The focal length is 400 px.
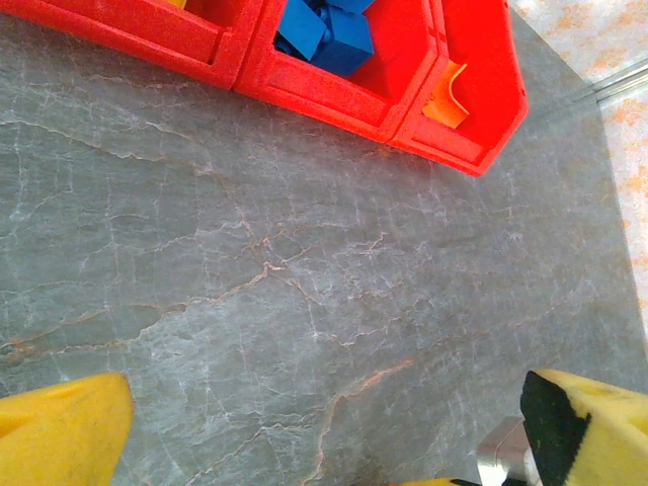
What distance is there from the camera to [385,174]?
0.325m

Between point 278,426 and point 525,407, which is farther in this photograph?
point 278,426

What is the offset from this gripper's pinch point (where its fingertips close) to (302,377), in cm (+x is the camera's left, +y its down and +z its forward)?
(1.1, 4.5, 14.5)

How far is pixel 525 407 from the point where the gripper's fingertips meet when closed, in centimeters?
4.7

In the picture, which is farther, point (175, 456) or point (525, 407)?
point (175, 456)

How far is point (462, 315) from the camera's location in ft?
1.135

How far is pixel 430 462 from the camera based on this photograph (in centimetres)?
28.6

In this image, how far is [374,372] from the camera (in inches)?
10.73

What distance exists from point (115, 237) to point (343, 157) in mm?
171

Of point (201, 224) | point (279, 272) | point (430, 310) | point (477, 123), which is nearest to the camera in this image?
point (201, 224)

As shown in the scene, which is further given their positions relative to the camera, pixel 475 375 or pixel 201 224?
pixel 475 375

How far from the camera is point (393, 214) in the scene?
1.051 ft

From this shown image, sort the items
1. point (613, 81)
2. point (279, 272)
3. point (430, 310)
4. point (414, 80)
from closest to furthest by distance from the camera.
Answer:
point (279, 272) < point (414, 80) < point (430, 310) < point (613, 81)

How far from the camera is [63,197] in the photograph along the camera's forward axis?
0.184 metres

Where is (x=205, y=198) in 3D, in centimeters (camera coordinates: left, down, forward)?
(6.5, -2.6, 22.6)

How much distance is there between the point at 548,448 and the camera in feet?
0.274

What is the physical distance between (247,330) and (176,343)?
1.56 inches

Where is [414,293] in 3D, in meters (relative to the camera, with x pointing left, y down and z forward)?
(-0.076, 0.039, 0.315)

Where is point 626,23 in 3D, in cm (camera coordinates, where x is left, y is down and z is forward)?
(-49.7, -35.7, 64.1)

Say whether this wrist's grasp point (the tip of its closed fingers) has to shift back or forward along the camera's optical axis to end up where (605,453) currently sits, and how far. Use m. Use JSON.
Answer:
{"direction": "back", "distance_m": 0.027}

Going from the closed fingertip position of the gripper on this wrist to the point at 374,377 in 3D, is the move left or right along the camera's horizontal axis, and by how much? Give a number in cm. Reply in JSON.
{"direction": "right", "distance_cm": 3.6}

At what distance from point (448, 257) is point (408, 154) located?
97mm

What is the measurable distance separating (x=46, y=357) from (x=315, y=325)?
0.142 meters

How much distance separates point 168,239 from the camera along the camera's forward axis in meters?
0.209

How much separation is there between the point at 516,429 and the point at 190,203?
0.641 ft

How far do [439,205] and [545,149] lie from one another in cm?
28.1

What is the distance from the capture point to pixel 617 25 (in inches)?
25.34
